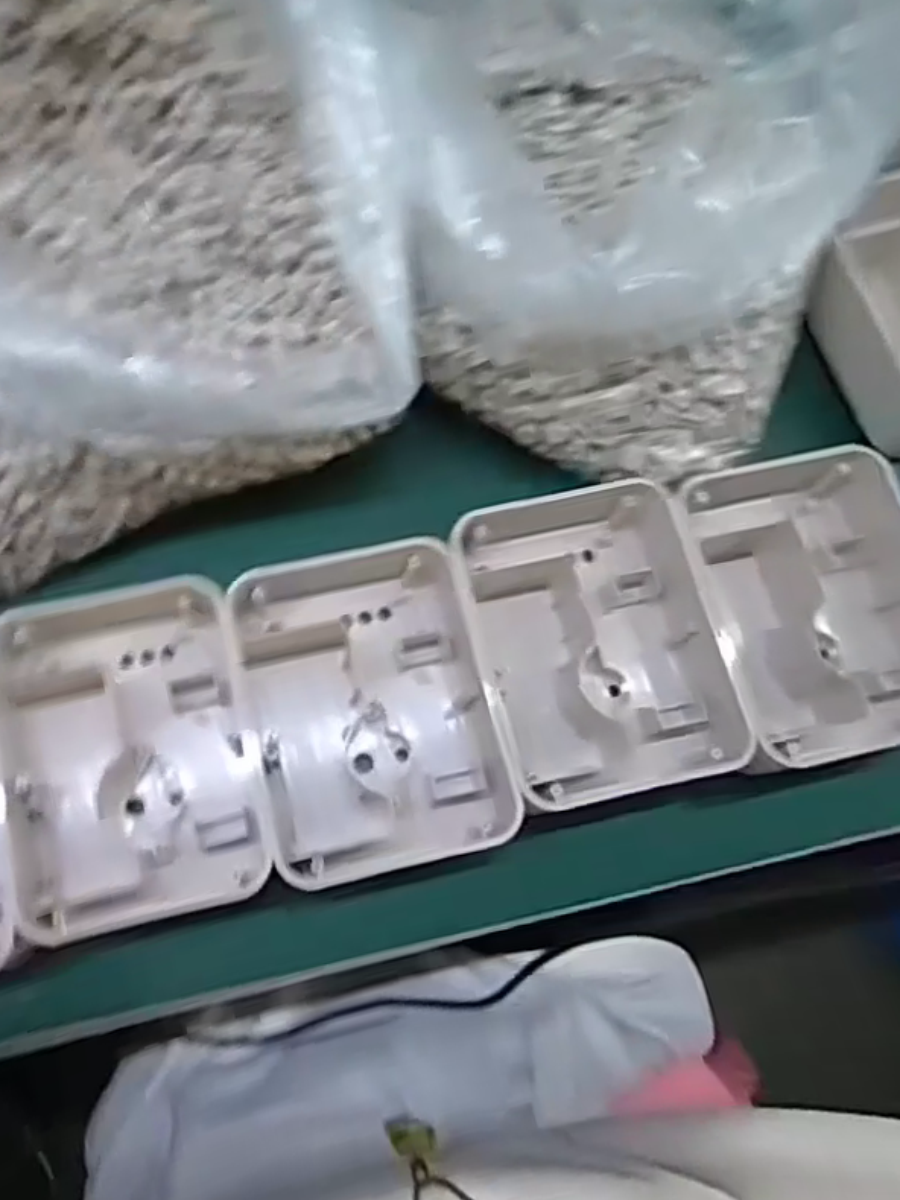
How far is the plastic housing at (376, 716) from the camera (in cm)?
36.8
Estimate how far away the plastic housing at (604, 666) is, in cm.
38.0
